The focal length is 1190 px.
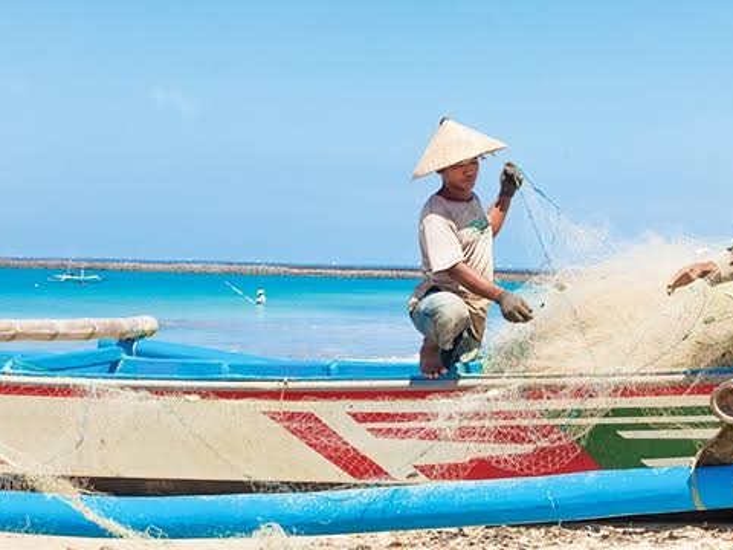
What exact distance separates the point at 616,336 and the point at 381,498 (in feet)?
5.83

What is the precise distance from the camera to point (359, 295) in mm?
72584

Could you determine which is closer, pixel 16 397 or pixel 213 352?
pixel 16 397

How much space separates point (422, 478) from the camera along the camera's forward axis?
6121 mm

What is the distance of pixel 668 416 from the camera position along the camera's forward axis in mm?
5602

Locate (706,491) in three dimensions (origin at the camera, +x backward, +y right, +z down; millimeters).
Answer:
(-4317, 1240, 789)

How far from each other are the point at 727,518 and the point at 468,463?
1.32 m

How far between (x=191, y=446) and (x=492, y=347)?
5.68 ft

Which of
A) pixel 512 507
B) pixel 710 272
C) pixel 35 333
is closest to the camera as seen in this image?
pixel 512 507

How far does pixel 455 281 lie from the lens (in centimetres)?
587

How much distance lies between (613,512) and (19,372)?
13.3 ft

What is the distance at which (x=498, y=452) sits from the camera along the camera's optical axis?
5938 millimetres

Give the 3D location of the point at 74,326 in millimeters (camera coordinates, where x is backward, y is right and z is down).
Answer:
(-9209, -2253, 394)

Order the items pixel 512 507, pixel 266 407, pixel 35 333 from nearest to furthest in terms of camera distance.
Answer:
pixel 512 507 < pixel 266 407 < pixel 35 333

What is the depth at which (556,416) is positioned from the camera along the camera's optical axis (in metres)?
5.79

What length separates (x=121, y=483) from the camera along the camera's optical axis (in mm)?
6696

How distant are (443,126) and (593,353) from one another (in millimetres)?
1409

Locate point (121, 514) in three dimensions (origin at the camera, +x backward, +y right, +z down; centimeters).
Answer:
(-466, -96, 93)

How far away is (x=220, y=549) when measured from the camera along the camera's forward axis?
230 inches

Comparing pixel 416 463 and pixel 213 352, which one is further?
pixel 213 352

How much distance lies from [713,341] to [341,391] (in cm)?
188

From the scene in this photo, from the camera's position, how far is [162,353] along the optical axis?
30.7 ft

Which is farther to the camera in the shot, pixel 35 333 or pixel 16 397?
pixel 35 333
